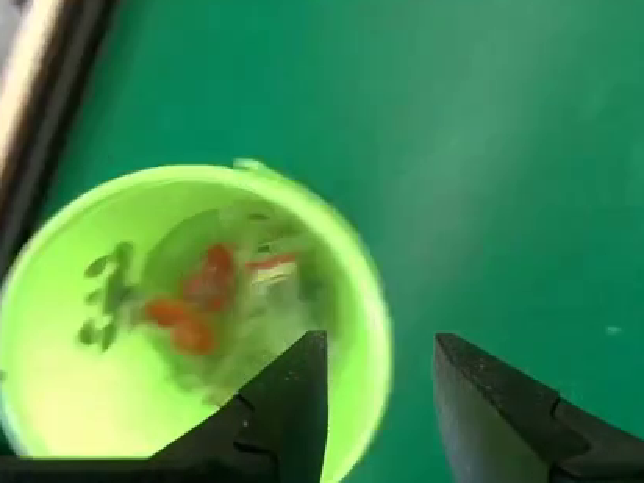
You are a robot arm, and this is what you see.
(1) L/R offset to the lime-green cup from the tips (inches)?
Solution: 4.9in to the left.
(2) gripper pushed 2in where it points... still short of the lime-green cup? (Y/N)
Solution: Y.
